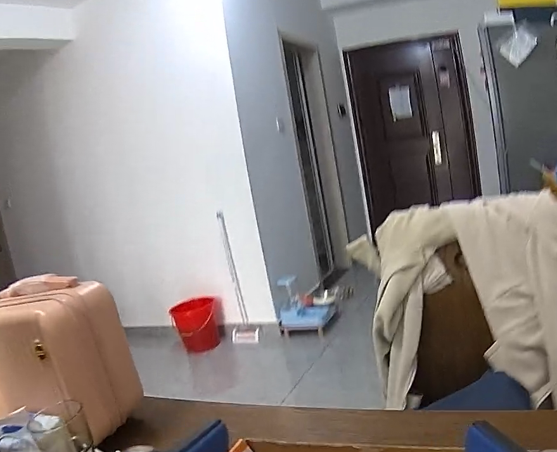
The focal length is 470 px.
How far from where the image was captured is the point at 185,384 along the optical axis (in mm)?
2541

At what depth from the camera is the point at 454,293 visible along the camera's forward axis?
3.288 feet

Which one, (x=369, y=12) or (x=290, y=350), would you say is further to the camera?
(x=369, y=12)

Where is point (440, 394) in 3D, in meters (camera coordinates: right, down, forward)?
(0.382, 0.395, 1.016)

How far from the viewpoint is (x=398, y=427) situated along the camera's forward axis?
0.536 meters

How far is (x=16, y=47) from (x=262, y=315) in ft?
8.960

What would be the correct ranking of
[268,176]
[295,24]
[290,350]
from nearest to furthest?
1. [290,350]
2. [268,176]
3. [295,24]

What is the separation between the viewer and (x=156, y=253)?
10.688 feet

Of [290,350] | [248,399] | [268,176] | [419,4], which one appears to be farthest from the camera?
[419,4]

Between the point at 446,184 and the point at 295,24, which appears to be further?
the point at 446,184

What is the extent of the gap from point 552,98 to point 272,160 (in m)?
1.839

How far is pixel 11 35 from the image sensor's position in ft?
9.022

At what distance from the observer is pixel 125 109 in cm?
312.3

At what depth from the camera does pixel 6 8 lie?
105.45 inches

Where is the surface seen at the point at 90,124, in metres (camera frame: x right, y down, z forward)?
(-1.403, -0.798, 3.279)

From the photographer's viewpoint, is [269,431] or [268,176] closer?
[269,431]

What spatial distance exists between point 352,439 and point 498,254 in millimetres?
605

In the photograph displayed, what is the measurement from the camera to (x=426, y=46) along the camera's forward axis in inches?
167.78

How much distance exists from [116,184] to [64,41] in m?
1.269

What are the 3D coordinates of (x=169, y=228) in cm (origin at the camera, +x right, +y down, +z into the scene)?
(-74.2, 0.3, 316.1)

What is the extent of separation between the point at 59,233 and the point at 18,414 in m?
3.456

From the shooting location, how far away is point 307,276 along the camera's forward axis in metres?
3.500

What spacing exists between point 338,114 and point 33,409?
417.3 centimetres
